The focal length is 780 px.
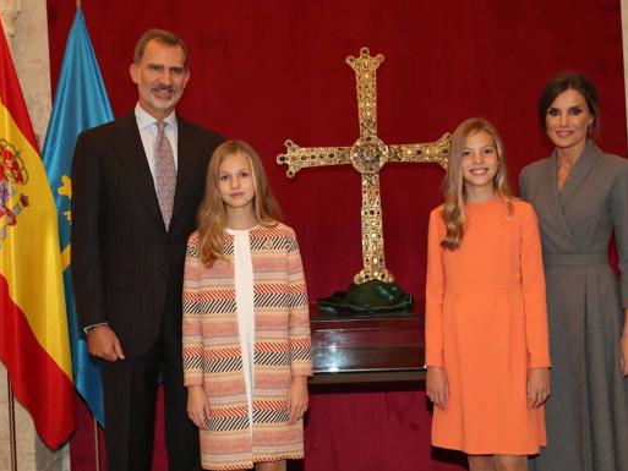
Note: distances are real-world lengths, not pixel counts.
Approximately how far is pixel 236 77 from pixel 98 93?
2.50ft

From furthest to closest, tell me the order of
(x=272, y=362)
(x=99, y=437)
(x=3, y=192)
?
(x=99, y=437) > (x=3, y=192) > (x=272, y=362)

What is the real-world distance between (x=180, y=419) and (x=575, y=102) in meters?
1.87

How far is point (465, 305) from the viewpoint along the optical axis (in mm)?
2654

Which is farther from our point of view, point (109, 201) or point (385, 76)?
point (385, 76)

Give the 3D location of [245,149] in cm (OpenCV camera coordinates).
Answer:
(-24, -30, 270)

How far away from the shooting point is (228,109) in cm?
412

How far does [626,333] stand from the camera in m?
2.76

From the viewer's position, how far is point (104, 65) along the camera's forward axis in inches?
161

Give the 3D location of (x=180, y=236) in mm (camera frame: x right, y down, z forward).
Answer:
(-489, 4, 2867)

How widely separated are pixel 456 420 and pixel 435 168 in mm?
1747

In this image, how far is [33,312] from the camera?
10.9ft

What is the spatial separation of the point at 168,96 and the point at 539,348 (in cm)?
163

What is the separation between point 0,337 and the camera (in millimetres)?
3245

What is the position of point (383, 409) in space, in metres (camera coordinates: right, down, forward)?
(0.37, 0.93, 4.18)

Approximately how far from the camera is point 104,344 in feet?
9.08

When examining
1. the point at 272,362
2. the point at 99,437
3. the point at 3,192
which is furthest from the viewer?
the point at 99,437

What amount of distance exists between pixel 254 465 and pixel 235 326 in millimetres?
597

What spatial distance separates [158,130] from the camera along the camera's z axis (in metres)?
2.99

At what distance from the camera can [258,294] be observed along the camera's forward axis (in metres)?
2.60

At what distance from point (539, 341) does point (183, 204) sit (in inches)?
52.9

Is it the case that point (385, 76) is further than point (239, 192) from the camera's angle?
Yes

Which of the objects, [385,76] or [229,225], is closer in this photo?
[229,225]
